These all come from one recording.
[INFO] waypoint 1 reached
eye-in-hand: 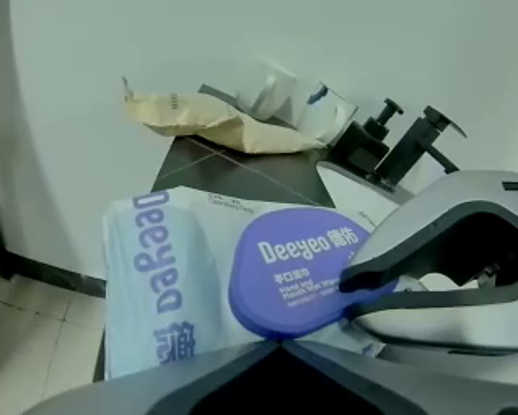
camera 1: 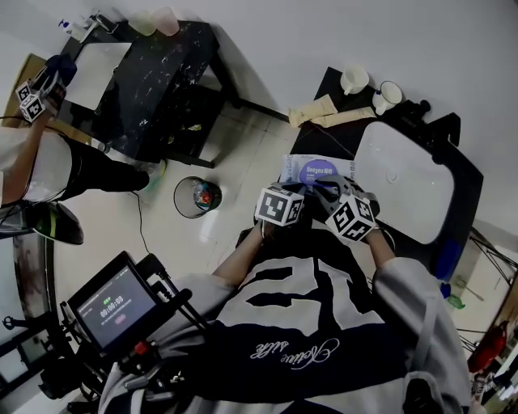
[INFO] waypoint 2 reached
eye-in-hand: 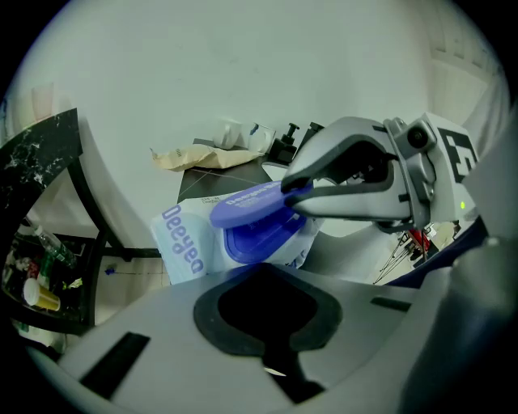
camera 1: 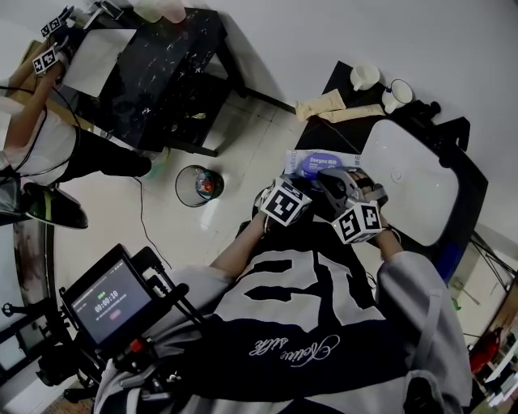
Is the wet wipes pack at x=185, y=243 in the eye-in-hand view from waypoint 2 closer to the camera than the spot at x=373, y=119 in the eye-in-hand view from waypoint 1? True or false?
true
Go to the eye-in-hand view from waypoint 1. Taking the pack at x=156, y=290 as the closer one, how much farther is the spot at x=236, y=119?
106 millimeters
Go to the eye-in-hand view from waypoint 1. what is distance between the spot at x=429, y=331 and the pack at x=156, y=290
115 millimeters
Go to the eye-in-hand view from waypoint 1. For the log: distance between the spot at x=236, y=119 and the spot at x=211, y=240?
126 millimeters
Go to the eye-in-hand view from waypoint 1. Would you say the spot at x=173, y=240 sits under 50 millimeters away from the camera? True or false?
false
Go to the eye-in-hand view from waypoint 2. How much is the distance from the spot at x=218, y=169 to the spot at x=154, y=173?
305 millimeters
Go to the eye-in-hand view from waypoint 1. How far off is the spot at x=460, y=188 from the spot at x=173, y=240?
145 millimeters
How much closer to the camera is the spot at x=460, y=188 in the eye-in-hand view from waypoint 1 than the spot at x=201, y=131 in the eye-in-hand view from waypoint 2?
215 millimeters
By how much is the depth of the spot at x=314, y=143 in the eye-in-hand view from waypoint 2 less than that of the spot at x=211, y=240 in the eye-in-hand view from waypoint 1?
44 millimeters
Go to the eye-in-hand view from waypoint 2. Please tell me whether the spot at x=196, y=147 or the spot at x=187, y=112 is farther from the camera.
the spot at x=187, y=112
